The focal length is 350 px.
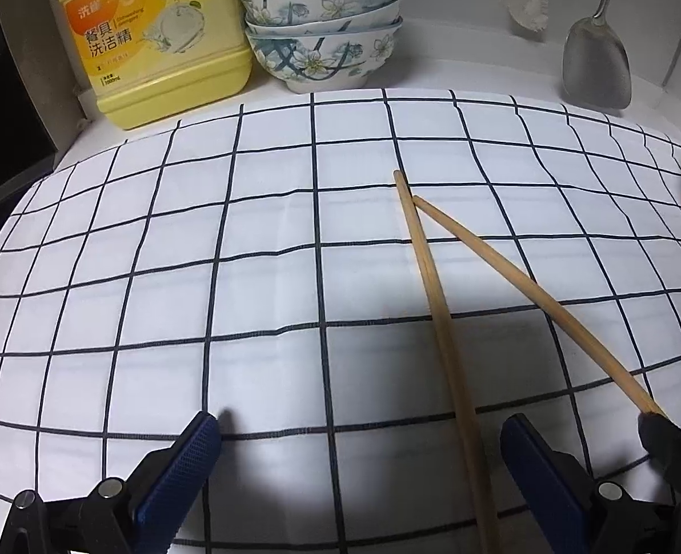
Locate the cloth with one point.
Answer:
[189, 290]

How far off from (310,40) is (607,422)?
0.26m

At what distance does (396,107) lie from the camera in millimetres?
206

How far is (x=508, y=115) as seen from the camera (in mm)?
205

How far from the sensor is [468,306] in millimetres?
134

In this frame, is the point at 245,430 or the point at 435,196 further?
the point at 435,196

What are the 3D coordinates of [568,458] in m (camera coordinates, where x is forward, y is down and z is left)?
(0.069, 0.047, -0.060)

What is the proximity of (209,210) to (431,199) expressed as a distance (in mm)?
113

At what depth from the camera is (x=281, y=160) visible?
19.0cm

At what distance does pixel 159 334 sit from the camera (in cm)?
13.3

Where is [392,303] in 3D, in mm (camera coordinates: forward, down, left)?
(136, 10, -20)

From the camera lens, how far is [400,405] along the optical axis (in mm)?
112

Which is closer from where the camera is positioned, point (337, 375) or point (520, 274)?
point (337, 375)

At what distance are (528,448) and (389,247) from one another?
0.10m

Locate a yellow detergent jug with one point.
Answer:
(155, 27)

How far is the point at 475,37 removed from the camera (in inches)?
11.10

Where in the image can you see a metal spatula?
(595, 61)

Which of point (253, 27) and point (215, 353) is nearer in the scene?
point (215, 353)

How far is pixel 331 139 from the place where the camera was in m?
0.20

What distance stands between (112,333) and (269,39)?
202 millimetres
